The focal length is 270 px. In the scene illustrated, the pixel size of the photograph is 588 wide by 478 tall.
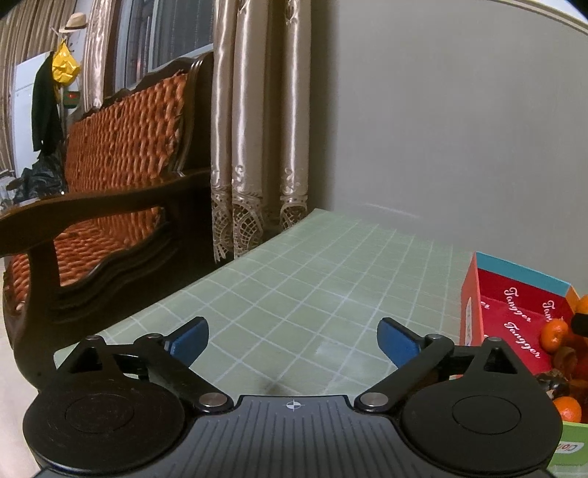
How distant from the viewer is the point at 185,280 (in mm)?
646

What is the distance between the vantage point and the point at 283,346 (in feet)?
0.740

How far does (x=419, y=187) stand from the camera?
1.602 ft

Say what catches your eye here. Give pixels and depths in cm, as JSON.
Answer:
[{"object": "green gridded mat", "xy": [294, 279], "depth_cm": 32.1}, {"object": "orange cushion", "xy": [110, 176], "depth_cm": 78.4}]

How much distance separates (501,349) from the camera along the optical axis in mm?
75

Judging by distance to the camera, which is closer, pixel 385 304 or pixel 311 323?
pixel 311 323

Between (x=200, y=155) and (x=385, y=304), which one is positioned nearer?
(x=385, y=304)

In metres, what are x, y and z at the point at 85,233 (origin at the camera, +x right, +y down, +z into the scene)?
(-0.783, -0.078, 0.797)

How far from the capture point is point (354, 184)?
1.849 ft

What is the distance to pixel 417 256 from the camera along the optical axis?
1.282ft

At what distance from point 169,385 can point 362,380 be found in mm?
169

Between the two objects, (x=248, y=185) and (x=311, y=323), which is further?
(x=248, y=185)

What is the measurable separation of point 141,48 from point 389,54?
1565 mm

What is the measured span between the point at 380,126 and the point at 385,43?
0.609 ft

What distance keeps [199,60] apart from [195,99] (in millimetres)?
105

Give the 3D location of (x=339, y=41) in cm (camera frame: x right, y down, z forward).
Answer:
(9.5, -45.4, 44.5)

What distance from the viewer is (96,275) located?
0.479 metres

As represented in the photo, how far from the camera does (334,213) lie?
0.548m
